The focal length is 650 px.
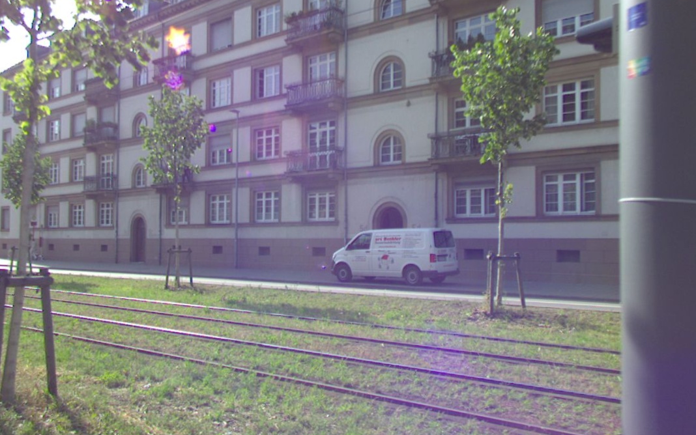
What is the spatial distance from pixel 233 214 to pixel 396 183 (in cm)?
1030

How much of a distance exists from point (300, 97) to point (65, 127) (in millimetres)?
22916

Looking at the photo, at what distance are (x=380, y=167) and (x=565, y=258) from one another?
875cm

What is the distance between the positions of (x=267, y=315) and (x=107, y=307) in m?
5.26

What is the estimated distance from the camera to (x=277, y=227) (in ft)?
106

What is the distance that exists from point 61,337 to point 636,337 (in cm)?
1007

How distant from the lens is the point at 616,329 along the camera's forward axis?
476 inches

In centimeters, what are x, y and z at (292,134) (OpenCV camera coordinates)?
(-277, -400, 3212)

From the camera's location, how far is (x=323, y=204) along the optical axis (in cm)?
3110

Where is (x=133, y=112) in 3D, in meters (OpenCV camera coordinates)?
(-13.70, -6.51, 40.43)

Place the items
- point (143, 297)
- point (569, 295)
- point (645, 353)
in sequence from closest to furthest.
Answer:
point (645, 353) < point (143, 297) < point (569, 295)

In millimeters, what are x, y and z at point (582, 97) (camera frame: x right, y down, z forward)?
(8266, -4145, 24016)

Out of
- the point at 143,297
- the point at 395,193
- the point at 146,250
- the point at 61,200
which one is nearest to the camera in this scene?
the point at 143,297

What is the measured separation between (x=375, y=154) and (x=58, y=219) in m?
28.2

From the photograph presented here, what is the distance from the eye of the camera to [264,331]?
12.6 m

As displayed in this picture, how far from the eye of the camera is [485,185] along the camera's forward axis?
2611 centimetres

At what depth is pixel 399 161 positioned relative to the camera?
1124 inches

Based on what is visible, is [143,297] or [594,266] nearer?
[143,297]

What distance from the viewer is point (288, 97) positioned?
32106 mm

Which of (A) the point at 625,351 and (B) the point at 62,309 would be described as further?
(B) the point at 62,309

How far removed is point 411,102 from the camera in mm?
28000

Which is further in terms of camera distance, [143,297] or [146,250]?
[146,250]

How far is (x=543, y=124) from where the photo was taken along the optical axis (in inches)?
488
